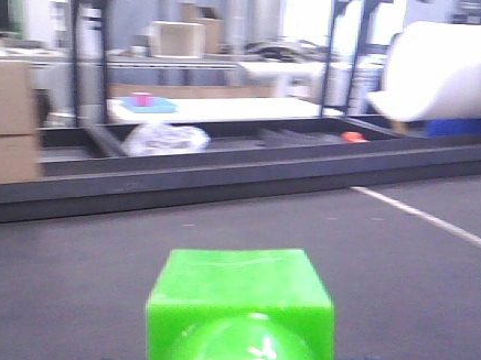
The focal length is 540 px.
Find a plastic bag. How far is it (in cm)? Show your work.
Pixel: (151, 138)
Edge pixels: (126, 139), (209, 139)
Size in the image = 209 - 126 = 83 px
Actual size ≈ 27.9 cm
Depth = focal length × actual size / size in the image = 540 × 27.9 / 83 = 181.5 cm
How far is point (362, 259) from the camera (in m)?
0.93
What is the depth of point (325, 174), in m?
1.24
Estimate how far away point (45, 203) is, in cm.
101.0
